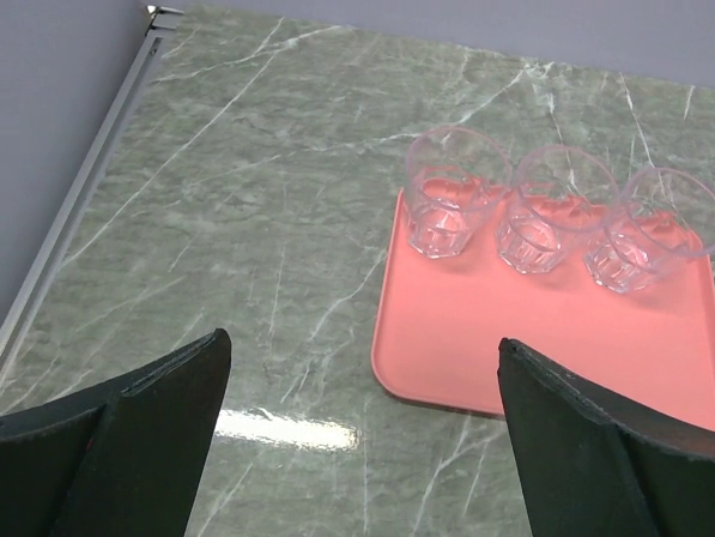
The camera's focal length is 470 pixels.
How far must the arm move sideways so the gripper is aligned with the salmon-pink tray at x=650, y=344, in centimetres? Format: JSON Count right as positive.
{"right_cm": 24.4}
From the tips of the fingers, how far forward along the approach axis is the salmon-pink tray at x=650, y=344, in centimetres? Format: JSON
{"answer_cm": 14.9}
